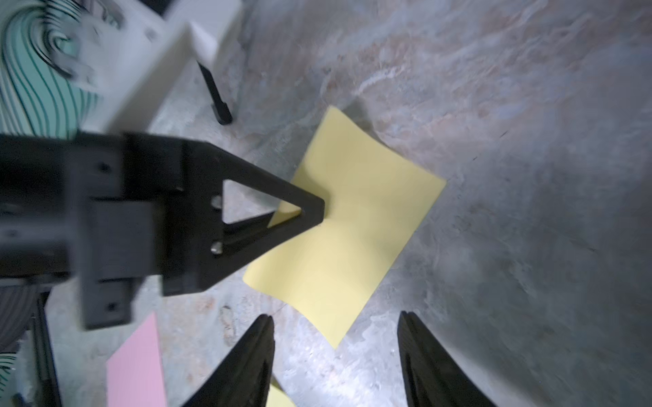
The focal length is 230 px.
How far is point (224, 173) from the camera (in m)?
0.103
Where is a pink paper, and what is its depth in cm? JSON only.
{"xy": [134, 369], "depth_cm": 25.0}
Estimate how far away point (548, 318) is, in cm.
9.8
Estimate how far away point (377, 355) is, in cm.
12.8
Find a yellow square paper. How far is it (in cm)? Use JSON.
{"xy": [324, 272], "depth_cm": 15.4}
